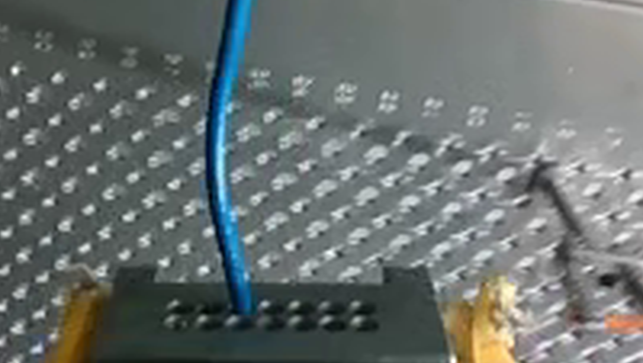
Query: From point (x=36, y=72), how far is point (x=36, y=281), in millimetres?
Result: About 105mm apart.
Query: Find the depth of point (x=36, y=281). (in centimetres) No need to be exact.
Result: 47cm from the camera.
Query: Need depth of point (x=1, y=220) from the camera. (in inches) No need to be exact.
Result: Close to 18in.
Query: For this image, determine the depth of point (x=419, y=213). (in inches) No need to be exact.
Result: 18in or so.
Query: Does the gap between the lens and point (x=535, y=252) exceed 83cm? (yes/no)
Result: no
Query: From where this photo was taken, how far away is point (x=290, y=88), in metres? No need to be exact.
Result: Depth: 0.44m.
